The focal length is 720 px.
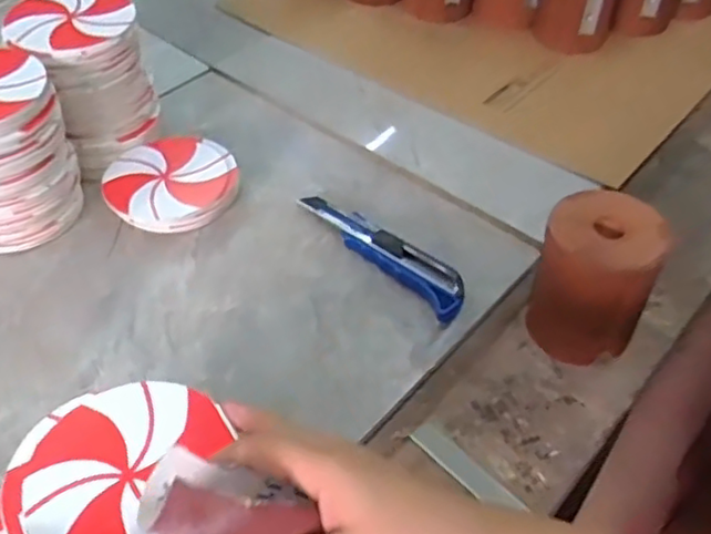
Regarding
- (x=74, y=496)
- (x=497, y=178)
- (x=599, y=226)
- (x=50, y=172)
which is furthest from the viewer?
(x=497, y=178)

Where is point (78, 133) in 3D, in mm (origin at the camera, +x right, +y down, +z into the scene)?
(-226, -109, 591)

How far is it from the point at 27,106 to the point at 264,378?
0.250 m

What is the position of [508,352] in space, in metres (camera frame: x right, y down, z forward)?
(0.113, 0.063, 0.536)

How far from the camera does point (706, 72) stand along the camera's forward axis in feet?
2.612

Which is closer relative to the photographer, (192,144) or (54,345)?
(54,345)

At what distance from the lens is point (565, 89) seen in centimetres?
75.0

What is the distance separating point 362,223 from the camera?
0.587 m

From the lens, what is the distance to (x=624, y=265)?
0.470 m

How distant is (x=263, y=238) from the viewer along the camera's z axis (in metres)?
0.582

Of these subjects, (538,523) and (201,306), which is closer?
(538,523)

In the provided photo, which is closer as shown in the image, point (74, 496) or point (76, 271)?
point (74, 496)

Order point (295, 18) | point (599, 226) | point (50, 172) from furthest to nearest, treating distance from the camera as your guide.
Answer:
point (295, 18) → point (50, 172) → point (599, 226)

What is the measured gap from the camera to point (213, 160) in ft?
2.001

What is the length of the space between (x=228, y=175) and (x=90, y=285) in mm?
141

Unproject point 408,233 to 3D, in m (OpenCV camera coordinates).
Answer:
(0.043, -0.028, 0.593)

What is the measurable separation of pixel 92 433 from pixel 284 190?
0.312 metres

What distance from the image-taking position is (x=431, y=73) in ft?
2.429

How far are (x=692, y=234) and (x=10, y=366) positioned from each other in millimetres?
555

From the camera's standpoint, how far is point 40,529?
328 mm

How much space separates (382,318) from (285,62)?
339mm

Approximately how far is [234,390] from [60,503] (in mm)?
165

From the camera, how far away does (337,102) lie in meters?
0.709
